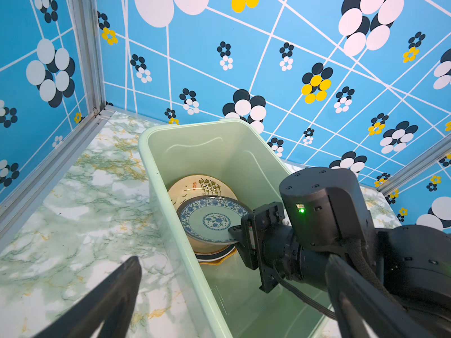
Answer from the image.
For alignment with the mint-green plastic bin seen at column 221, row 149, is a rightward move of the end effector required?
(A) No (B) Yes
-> (A) No
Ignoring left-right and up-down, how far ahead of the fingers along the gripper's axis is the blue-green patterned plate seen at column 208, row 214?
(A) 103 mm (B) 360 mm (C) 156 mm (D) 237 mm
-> (D) 237 mm
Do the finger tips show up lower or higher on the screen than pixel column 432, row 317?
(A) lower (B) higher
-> (B) higher
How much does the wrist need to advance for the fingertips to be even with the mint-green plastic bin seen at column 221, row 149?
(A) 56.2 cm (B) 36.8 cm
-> (B) 36.8 cm
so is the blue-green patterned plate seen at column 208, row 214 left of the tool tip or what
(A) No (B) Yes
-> (B) Yes
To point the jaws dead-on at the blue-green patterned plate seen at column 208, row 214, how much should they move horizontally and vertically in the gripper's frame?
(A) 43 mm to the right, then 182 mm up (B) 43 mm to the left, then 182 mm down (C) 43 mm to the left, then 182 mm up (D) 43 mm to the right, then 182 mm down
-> (B) 43 mm to the left, then 182 mm down
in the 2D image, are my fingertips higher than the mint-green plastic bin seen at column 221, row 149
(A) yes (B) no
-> (B) no
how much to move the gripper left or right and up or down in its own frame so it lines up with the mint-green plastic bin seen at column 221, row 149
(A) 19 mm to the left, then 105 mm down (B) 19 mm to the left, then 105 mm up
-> (A) 19 mm to the left, then 105 mm down
